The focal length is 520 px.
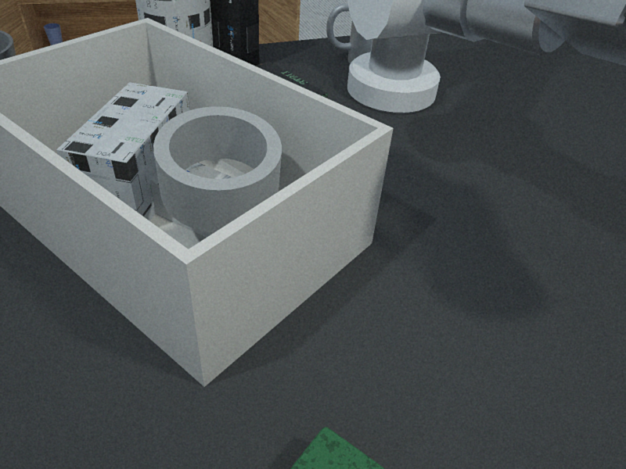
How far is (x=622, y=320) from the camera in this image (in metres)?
0.43

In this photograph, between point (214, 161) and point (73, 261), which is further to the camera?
point (214, 161)

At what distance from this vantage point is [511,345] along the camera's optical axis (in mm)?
401

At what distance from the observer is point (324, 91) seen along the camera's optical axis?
0.67m

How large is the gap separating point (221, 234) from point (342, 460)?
147 mm

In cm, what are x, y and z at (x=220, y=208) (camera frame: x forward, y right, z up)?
(39.4, -7.0, 2.0)

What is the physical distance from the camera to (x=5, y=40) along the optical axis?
51.0cm

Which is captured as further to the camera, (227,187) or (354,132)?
(354,132)

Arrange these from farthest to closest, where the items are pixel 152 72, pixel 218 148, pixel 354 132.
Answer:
pixel 152 72 > pixel 218 148 > pixel 354 132

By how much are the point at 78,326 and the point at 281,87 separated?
0.25m

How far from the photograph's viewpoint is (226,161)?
1.809ft

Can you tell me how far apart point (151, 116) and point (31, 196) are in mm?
123

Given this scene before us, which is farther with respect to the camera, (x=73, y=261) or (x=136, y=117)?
(x=136, y=117)

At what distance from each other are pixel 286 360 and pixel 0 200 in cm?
30.7

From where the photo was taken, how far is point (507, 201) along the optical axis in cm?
53.7

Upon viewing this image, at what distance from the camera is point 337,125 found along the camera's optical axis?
422 millimetres

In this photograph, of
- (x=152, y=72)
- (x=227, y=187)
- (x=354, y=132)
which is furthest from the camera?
(x=152, y=72)

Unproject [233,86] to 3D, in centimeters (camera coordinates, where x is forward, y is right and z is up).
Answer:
(48.3, -7.3, 13.7)

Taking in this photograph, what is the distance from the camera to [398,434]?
1.122 feet

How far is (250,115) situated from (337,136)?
0.249 feet

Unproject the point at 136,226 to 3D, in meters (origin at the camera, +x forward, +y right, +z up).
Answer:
(0.299, -0.101, 0.005)

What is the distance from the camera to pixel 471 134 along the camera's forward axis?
634mm

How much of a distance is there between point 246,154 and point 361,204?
0.12m
